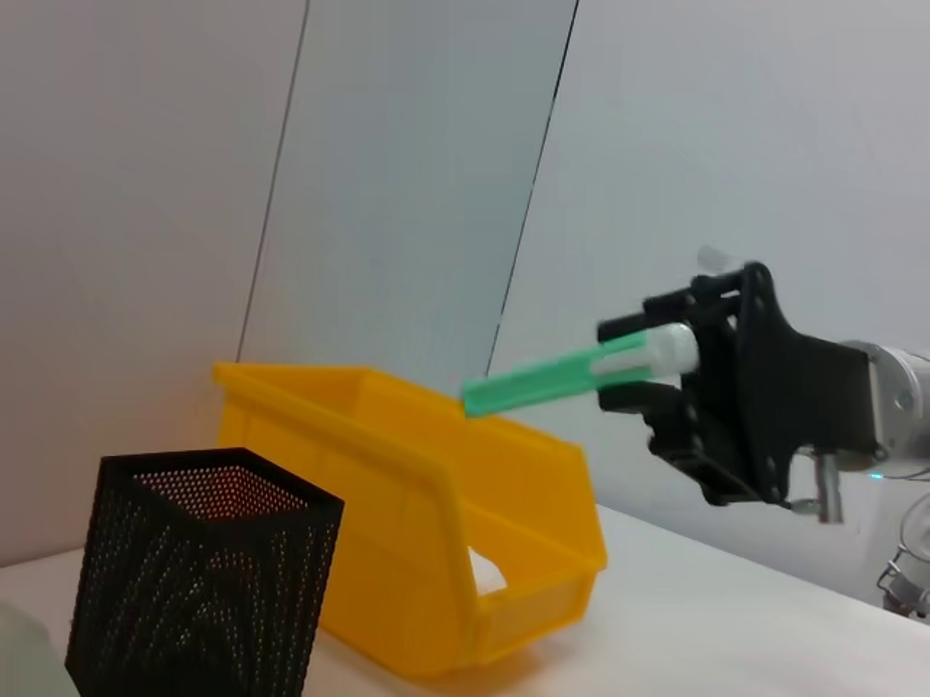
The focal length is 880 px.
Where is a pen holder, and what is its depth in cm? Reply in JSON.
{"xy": [196, 594], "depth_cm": 32.5}
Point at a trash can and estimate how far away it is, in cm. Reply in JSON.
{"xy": [436, 537], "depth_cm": 43.9}
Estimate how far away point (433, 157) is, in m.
0.751
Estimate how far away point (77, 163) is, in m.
0.458
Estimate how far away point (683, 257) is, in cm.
88.5
